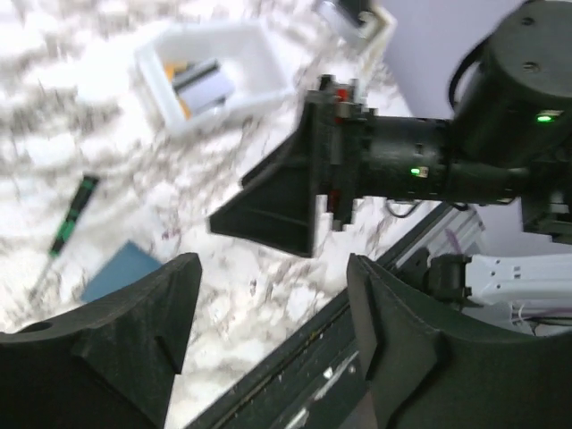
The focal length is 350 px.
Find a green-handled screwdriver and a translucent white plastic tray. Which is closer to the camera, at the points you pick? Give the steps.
Green-handled screwdriver: at (88, 185), depth ≈ 39.7 cm
Translucent white plastic tray: at (241, 46), depth ≈ 53.0 cm
Comparison: 39.7 < 53.0
Answer: green-handled screwdriver
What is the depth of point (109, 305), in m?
0.089
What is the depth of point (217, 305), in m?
0.459
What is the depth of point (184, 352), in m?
0.125
